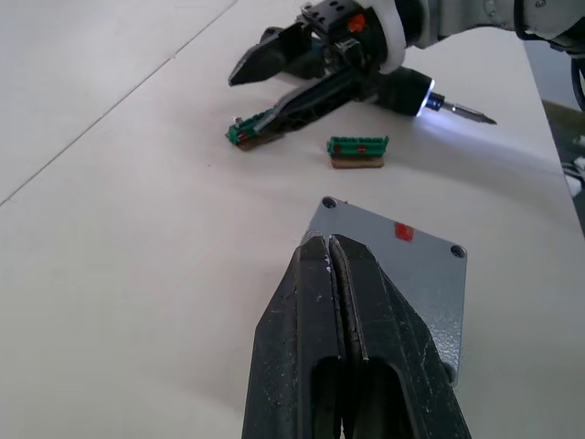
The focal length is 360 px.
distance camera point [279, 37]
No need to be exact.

Approximately 273 mm.

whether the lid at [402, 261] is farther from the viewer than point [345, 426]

Yep.

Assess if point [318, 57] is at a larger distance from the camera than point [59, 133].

Yep.

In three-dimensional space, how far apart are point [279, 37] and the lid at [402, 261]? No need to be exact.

Approximately 204 mm.

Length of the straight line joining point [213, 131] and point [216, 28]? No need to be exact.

Approximately 168 mm.

